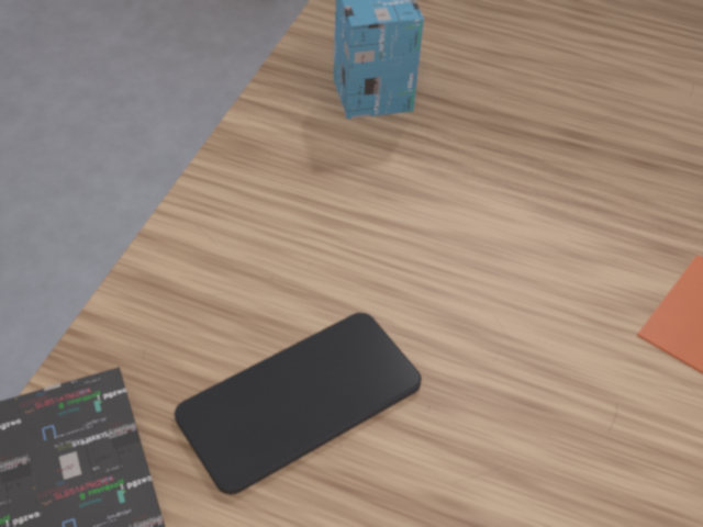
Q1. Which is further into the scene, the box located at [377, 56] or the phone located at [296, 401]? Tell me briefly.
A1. The box, by depth.

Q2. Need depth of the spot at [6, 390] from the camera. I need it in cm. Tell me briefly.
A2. The camera is 169 cm from the spot at [6, 390].

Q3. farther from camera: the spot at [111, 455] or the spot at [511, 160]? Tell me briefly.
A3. Looks like the spot at [511, 160].

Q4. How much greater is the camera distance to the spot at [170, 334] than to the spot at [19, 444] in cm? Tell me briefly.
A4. It's 11 cm farther away.

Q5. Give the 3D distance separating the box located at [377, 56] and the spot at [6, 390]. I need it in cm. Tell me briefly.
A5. Approximately 118 cm.

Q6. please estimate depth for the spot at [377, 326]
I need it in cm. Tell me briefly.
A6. Maybe 67 cm.

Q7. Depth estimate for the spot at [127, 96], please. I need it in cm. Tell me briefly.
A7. It's 223 cm away.

